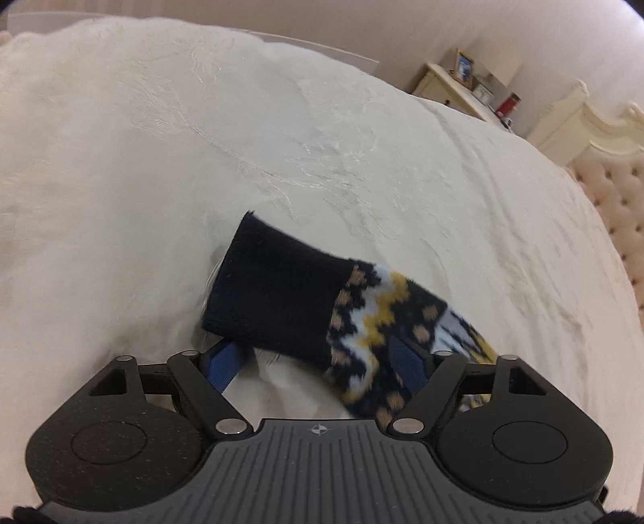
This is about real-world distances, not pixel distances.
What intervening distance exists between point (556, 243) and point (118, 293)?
0.646 m

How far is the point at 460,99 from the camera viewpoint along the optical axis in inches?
44.73

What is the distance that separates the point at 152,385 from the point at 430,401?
87 mm

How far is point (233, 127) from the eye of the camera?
0.194m

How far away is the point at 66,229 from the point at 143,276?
52 mm

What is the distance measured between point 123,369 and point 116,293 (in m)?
0.053

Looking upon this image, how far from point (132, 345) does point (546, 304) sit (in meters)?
0.413

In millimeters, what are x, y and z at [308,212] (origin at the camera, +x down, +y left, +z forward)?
(-36, 8, 187)

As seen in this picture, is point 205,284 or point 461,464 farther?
point 205,284

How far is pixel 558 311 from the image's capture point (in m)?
0.317

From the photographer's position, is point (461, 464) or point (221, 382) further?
point (221, 382)

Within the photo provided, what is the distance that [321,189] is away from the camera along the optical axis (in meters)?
0.202

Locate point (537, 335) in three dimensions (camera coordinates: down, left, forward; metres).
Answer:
(0.069, -0.232, 0.254)

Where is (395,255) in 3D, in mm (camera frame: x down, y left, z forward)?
(-10, -50, 201)

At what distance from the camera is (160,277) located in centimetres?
12.9

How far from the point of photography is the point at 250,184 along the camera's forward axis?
17.7cm

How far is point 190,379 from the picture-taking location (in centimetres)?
7.9

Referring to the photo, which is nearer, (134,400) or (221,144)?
(134,400)

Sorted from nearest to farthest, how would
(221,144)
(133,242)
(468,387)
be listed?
1. (468,387)
2. (133,242)
3. (221,144)

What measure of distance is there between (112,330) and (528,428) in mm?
157

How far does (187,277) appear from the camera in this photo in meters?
0.137

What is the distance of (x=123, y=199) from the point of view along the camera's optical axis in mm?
133

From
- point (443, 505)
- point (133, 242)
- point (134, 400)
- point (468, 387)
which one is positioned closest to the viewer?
point (443, 505)
